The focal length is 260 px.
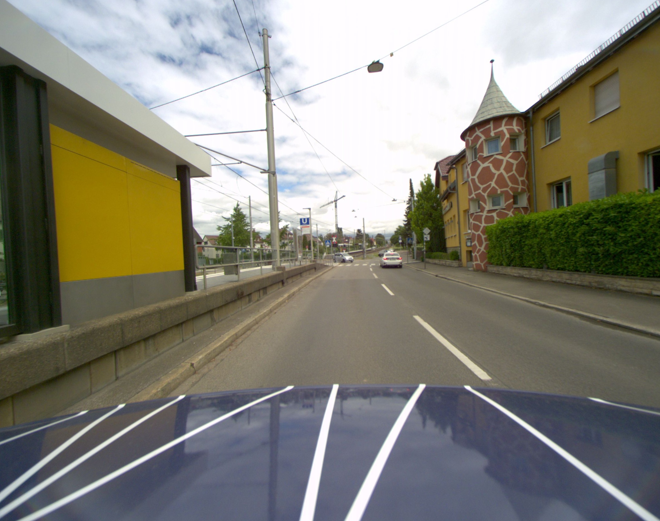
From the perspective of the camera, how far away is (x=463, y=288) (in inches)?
431

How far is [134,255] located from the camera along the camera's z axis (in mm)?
3552

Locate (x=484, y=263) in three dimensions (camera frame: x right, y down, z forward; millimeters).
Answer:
(8565, 179, 13909)

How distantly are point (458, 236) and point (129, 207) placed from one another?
794 inches

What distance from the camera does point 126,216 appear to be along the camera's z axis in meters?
3.45

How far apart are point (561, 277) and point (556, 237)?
1.43 m

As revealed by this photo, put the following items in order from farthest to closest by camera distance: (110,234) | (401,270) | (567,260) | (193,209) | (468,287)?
(401,270) → (468,287) → (567,260) → (193,209) → (110,234)

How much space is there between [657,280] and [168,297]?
1095 centimetres

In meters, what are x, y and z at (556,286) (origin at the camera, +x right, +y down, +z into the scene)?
(8.26, 0.95, 9.09)

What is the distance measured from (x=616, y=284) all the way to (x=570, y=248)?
1677 mm

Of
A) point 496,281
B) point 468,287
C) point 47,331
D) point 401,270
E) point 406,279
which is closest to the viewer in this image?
point 47,331

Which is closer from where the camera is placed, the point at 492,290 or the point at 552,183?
the point at 492,290

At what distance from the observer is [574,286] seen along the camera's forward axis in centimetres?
835

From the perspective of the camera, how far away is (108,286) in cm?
317

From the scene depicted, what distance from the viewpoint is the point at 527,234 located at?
10.3 metres

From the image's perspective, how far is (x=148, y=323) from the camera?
3416 millimetres

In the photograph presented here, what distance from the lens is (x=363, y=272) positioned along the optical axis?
807 inches

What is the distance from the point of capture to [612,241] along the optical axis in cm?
698

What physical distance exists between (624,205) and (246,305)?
1040 cm

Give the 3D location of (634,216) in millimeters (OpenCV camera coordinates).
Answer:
(7930, -1131, 6415)

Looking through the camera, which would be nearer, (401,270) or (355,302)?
(355,302)

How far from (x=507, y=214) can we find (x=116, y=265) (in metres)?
15.6

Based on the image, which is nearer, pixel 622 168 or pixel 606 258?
pixel 606 258
